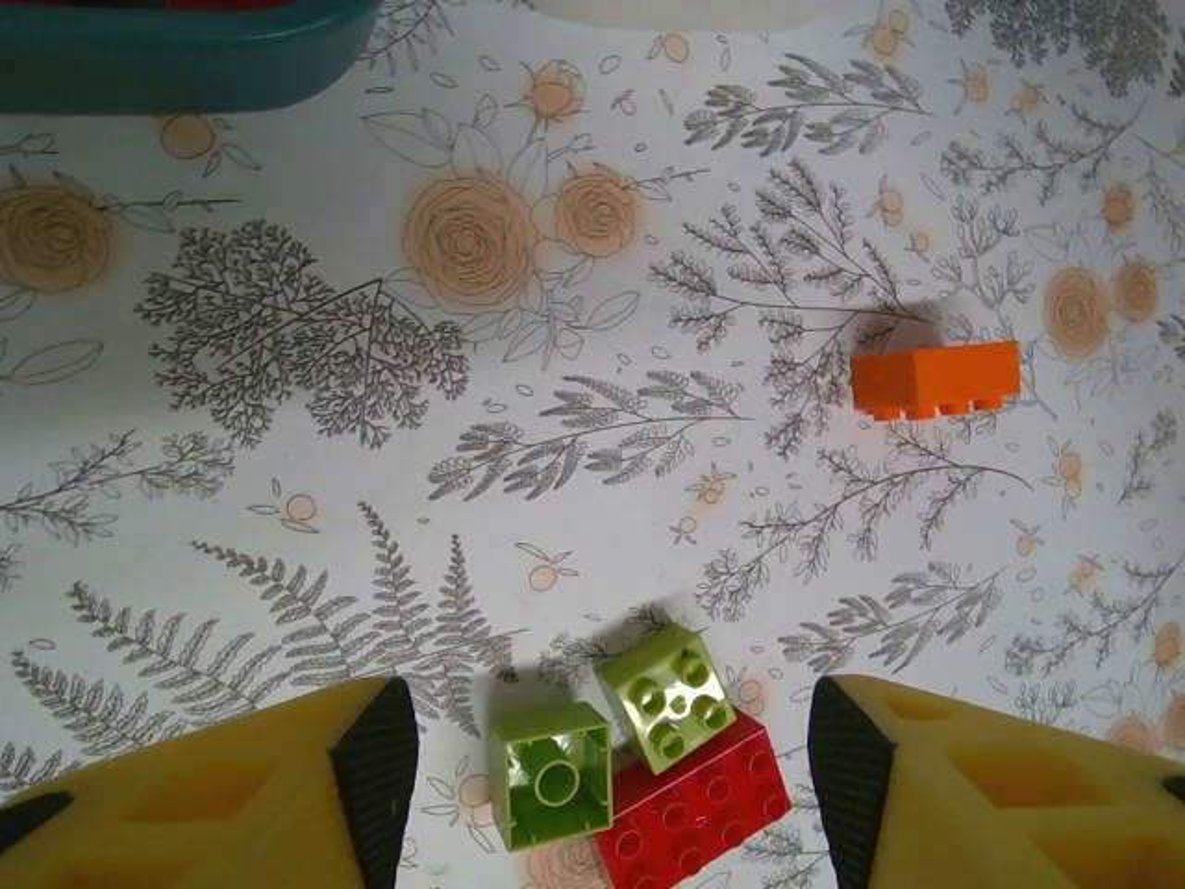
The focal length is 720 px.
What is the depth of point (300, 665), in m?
0.199
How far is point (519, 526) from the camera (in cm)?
22.1
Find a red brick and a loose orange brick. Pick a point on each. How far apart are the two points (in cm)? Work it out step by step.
Red brick: at (704, 806), depth ~ 22.3 cm
Loose orange brick: at (935, 380), depth ~ 23.9 cm
Gap in the image plane ~ 15.6 cm
Depth gap = 23.9 - 22.3 = 1.6 cm
Total distance = sqrt(gap in the image plane**2 + depth gap**2) = sqrt(15.6**2 + 1.6**2) = 15.7 cm
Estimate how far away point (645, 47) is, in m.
0.234
